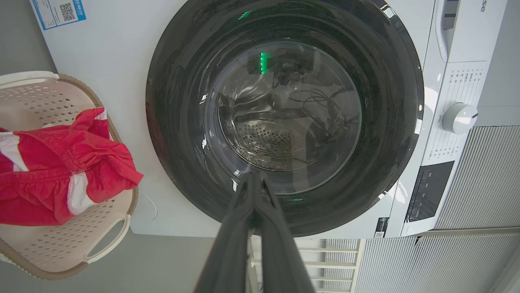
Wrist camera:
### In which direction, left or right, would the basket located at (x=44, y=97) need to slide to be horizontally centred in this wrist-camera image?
right

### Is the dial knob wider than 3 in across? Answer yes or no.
no

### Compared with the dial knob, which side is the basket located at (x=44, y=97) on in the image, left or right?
left

